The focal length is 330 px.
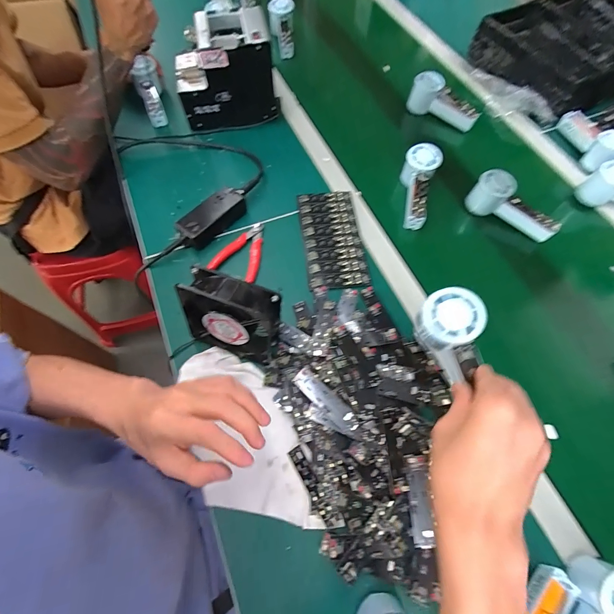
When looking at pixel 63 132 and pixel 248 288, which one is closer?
pixel 248 288

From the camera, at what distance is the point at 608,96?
737 millimetres

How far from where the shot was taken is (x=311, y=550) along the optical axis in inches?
14.44

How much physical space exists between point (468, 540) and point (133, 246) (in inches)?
37.46

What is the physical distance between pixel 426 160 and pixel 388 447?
1.583 feet

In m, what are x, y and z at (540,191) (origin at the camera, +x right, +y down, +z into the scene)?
(0.542, -0.266, 0.760)

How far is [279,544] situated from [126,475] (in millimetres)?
220

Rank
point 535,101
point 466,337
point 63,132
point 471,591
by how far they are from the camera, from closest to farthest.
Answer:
point 471,591 → point 466,337 → point 63,132 → point 535,101

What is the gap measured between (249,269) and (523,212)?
0.479 meters

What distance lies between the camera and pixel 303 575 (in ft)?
1.194

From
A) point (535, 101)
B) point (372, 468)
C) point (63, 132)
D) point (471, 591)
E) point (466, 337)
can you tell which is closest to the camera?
point (471, 591)

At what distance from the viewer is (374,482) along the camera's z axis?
38.1cm

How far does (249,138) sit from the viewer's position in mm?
679

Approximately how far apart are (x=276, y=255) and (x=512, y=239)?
1.474ft

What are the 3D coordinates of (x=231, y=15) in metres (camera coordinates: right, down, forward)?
(-0.146, -0.564, 0.634)

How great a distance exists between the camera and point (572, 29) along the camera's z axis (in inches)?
31.16

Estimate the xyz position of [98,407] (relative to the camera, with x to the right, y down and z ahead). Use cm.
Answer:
(-20.9, 10.1, 32.9)

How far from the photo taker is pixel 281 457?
1.338ft

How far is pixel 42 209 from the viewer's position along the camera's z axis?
0.726 m

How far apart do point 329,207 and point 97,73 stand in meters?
0.464

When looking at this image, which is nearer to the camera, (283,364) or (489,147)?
(283,364)

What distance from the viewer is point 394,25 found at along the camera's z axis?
112.3cm
